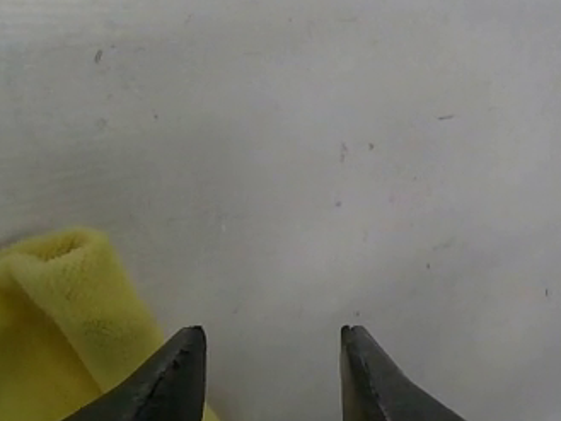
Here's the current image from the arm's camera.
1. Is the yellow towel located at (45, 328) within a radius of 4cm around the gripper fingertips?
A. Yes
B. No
B
